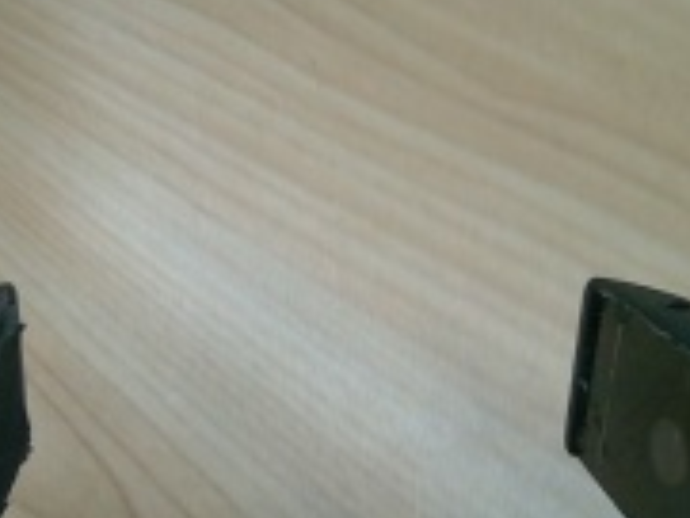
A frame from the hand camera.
- When you look at this picture and think about how far things are from the camera, which would you say is nearer, pixel x=284, y=481 or pixel x=17, y=104?
- pixel x=284, y=481
- Depth of pixel x=276, y=439 from the viewer, in centimeters?
- 13.5 centimeters
- How far does the camera sit from pixel x=55, y=62, in centimeters?
- 17.4 centimeters
- Does the camera see pixel x=375, y=394 at a greater distance than pixel x=577, y=24? (yes/no)
- no
- the depth at pixel x=375, y=116, in centimeters?
- 18.0 centimeters
